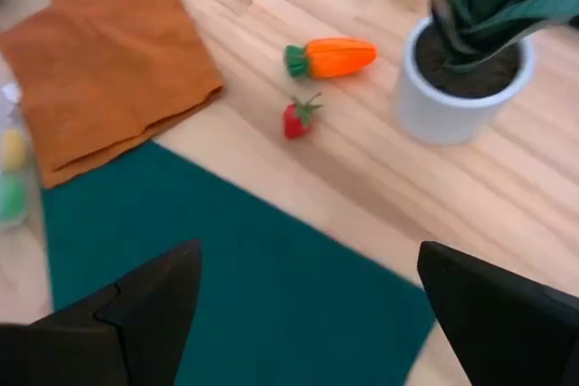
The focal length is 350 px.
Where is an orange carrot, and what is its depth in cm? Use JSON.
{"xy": [332, 57], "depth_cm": 34.3}
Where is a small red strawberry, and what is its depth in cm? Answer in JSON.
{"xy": [298, 118], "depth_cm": 33.4}
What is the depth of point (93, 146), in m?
0.387
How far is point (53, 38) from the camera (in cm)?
42.5
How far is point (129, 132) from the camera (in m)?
0.388
